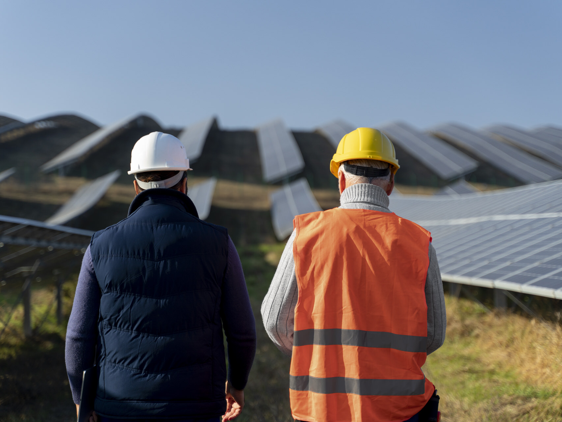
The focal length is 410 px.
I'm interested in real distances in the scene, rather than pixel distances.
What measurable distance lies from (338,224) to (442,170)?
2505 centimetres

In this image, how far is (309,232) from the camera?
2.19 m

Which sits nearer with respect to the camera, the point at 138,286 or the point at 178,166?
the point at 138,286

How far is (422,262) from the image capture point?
6.90 feet

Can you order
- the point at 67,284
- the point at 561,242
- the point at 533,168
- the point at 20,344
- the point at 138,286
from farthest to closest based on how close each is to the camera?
the point at 533,168 → the point at 67,284 → the point at 20,344 → the point at 561,242 → the point at 138,286

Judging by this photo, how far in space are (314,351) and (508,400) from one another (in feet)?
12.5

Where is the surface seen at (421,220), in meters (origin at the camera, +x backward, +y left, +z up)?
(-12.88, -4.34, -0.30)

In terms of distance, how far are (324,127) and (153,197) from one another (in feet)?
126

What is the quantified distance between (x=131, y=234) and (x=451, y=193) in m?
22.1

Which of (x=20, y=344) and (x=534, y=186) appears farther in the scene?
(x=534, y=186)

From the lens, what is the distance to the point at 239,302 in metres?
2.24

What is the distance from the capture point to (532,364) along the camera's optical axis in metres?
5.30

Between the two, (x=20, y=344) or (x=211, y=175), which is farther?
(x=211, y=175)

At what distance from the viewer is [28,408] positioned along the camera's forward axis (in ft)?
17.6

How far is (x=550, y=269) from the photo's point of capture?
5.59 m

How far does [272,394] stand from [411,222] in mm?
4916

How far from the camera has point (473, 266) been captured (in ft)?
23.3

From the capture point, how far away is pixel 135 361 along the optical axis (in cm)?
194

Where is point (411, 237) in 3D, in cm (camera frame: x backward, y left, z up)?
(-215, -67, -13)

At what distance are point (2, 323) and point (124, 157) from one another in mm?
21120

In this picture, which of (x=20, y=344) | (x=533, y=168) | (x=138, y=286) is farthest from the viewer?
(x=533, y=168)

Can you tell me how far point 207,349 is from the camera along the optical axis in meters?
2.03

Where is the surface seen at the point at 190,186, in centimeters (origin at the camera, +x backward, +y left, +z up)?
(-2390, 526, 139)
